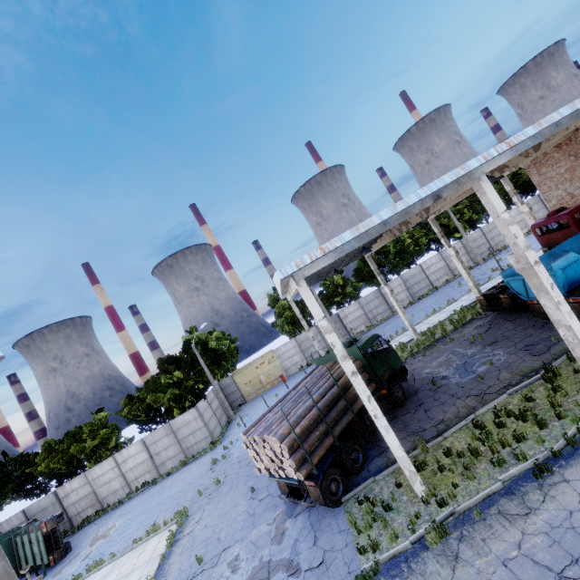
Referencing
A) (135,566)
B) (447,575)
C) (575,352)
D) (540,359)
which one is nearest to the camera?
(447,575)

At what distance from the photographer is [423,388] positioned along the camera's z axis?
15.2m

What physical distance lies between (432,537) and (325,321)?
6.17 m

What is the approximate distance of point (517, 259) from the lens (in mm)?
9875

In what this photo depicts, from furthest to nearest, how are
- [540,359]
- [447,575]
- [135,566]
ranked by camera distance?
[135,566]
[540,359]
[447,575]

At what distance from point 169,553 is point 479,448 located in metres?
14.6

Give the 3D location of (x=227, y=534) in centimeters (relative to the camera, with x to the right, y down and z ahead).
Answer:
(-275, 1067, 1266)

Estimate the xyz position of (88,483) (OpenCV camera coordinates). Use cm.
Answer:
(-1769, 1697, 2544)

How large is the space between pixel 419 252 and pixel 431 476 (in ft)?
112

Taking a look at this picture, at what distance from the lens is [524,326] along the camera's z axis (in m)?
15.5

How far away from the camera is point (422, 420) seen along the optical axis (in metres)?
12.6

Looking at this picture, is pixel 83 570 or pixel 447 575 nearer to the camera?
pixel 447 575

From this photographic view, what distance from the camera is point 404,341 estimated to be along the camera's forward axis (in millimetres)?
23984

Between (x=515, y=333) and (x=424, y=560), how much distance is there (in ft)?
41.4

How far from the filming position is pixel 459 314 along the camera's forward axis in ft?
73.6

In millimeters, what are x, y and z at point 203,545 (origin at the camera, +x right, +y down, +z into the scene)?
(-3838, 11312, 12859)

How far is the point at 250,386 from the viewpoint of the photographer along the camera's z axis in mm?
34750

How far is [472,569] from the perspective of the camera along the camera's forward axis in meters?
6.53

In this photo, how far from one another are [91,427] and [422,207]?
108 feet

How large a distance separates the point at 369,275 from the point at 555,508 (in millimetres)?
32968

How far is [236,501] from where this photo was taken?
14797mm

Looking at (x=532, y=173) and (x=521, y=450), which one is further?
(x=532, y=173)
